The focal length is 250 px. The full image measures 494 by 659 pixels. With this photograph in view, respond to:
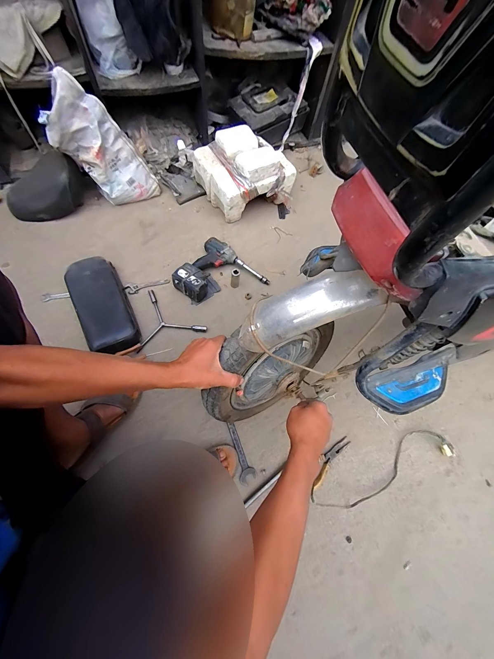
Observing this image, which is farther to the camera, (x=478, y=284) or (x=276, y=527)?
(x=276, y=527)

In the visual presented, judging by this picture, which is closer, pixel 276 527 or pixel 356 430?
pixel 276 527

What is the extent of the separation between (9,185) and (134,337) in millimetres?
833

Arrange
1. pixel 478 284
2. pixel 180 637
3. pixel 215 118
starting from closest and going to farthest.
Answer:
pixel 478 284
pixel 180 637
pixel 215 118

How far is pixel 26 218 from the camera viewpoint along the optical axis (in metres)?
0.887

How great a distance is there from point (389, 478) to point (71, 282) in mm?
1071

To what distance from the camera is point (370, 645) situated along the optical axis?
1.722 feet

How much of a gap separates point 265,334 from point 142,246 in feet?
2.373

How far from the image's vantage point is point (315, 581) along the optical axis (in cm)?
57.1

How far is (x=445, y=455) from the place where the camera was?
2.285 ft

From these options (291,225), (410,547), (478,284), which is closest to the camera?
(478,284)

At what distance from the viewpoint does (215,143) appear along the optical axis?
0.902m

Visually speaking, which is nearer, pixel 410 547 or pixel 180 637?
pixel 180 637

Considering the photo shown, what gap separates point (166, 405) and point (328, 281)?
22.32 inches

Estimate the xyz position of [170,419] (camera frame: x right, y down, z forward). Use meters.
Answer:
(-0.214, 0.250, 0.689)

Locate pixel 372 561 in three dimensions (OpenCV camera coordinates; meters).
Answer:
(0.297, 0.548, 0.586)

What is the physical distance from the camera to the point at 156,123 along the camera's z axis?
1.059 metres

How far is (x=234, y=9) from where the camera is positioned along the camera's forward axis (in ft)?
2.735

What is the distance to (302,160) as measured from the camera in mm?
1177

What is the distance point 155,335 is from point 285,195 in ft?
2.457

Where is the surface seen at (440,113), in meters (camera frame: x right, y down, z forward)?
(0.096, -0.107, 0.123)

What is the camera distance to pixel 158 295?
2.701 feet

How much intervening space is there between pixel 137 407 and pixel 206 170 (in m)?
0.833
